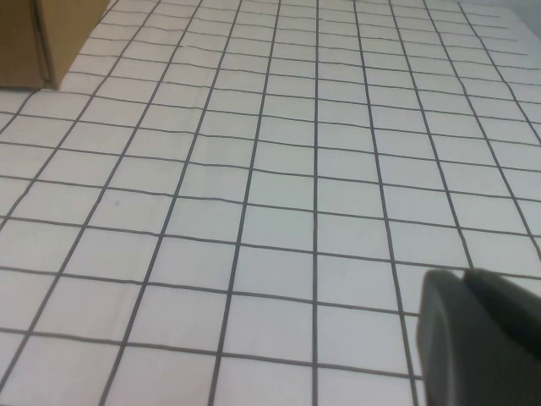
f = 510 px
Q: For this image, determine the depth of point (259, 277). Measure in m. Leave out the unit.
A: 0.294
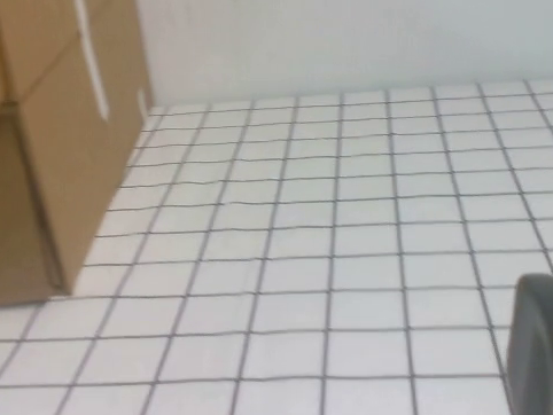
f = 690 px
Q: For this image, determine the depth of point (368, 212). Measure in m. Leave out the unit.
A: 0.521
